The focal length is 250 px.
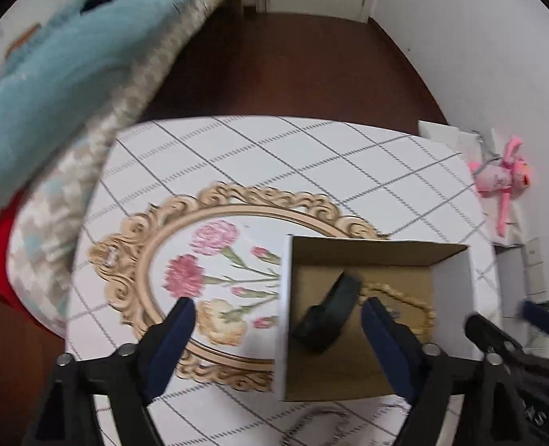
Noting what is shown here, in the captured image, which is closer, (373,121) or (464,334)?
(464,334)

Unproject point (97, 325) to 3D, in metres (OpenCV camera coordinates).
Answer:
(-0.200, 0.113, 0.203)

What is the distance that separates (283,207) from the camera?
26.3 cm

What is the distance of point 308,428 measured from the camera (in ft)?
0.569

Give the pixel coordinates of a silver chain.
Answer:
(315, 431)

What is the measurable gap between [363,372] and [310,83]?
45.77 inches

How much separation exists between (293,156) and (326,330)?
20.4 centimetres

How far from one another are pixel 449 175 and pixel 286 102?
827 mm

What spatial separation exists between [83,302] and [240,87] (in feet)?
3.468

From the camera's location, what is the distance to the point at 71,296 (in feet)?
0.695

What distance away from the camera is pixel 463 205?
0.897 feet

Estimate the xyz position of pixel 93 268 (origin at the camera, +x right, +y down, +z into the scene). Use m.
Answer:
(-0.215, 0.051, 0.228)

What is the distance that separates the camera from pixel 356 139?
0.306m

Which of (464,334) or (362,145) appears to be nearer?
(464,334)

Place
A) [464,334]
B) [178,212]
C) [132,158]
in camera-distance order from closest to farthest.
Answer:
[464,334] < [178,212] < [132,158]

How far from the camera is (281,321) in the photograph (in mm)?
151

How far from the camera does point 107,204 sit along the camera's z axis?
0.261 metres

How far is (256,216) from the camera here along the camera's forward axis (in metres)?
0.259
